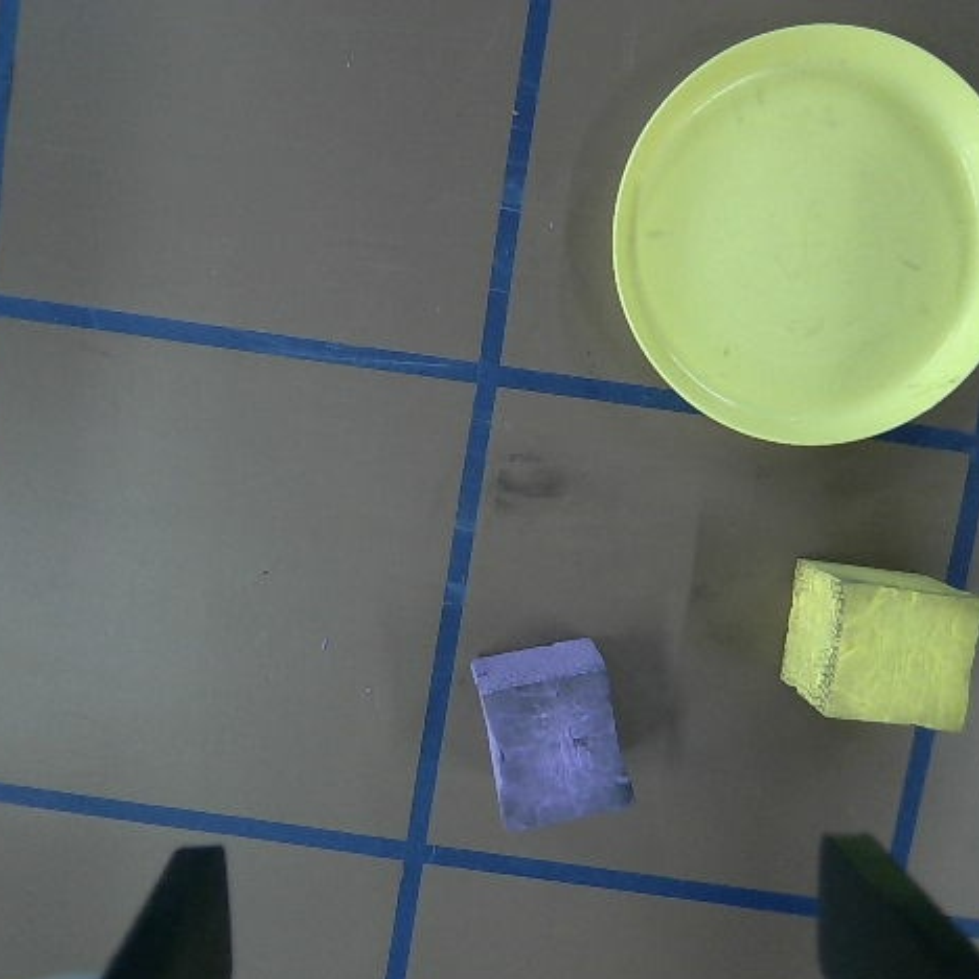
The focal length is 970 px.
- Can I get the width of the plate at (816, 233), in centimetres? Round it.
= 18
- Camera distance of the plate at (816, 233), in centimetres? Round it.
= 45
